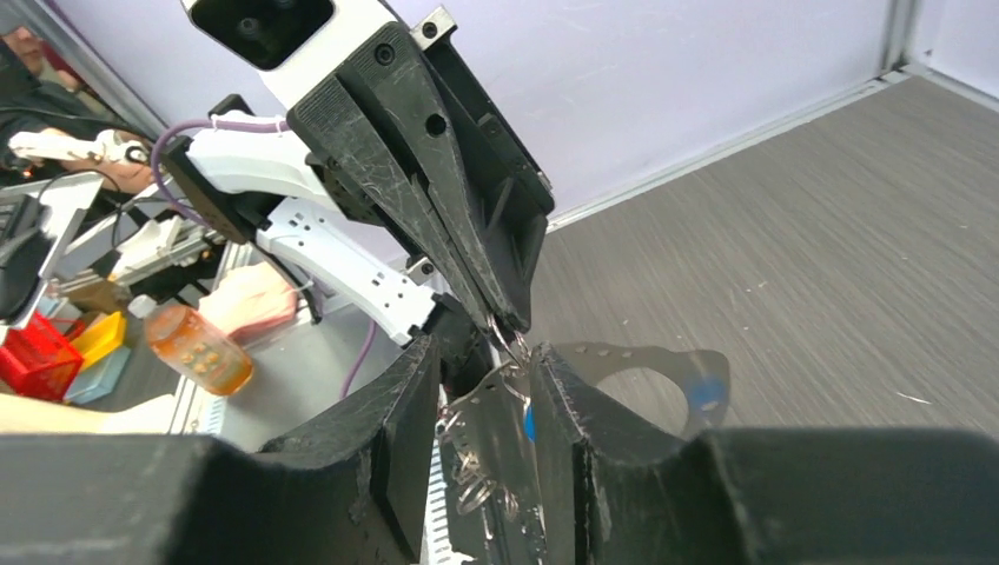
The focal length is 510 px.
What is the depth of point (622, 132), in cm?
81.4
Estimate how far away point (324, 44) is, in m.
0.198
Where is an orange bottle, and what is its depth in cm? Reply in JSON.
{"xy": [192, 346], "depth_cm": 75.8}
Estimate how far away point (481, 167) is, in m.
0.212
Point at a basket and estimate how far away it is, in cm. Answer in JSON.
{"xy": [39, 358], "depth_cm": 235.2}
